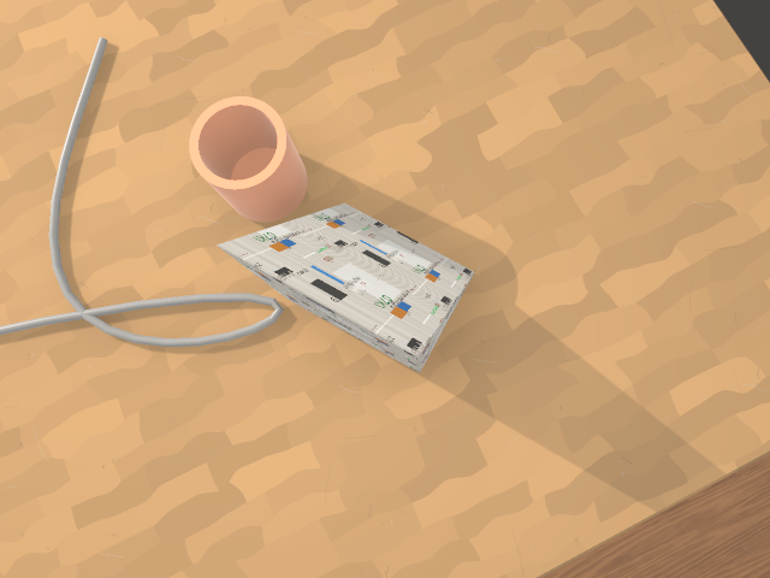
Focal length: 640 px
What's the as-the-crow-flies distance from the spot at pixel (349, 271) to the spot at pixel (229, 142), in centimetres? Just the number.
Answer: 14
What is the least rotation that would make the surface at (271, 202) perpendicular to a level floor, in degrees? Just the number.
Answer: 0
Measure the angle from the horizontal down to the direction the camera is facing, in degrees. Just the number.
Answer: 79
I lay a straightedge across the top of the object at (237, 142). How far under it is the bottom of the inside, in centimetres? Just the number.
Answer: 6
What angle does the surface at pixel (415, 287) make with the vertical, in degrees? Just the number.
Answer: 27
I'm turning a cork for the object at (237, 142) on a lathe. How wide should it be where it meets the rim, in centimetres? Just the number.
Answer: 4
